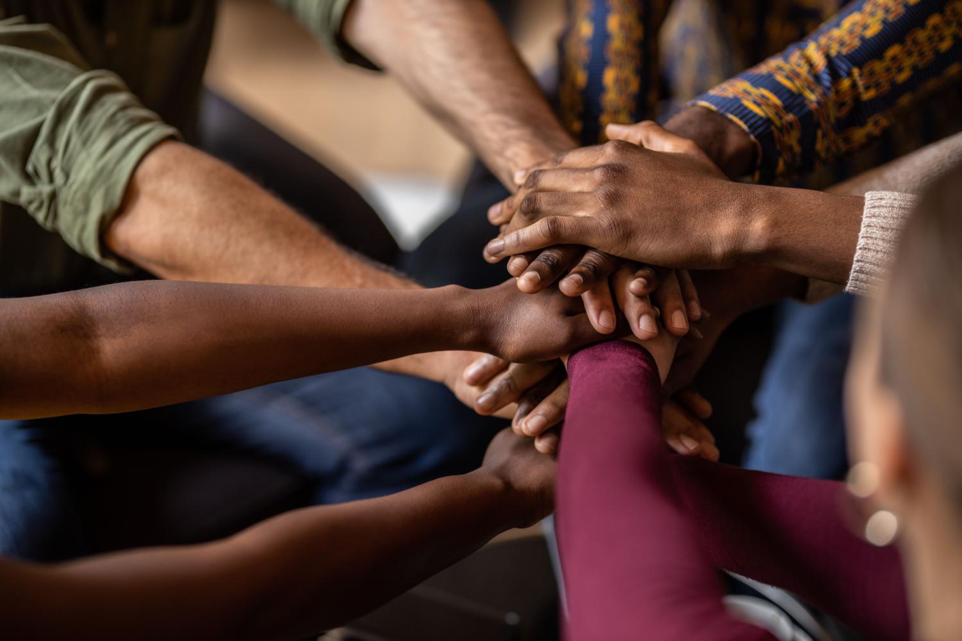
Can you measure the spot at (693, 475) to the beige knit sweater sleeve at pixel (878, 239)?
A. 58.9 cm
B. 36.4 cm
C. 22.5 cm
C
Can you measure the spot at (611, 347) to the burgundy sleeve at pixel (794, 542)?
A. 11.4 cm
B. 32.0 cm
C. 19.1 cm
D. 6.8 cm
C
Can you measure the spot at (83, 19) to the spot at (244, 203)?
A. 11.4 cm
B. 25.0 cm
B
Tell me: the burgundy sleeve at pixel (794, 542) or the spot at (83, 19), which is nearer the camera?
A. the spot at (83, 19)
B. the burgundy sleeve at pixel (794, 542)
B
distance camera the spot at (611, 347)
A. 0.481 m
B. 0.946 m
B
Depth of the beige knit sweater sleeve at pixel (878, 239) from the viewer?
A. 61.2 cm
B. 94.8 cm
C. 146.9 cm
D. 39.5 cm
B
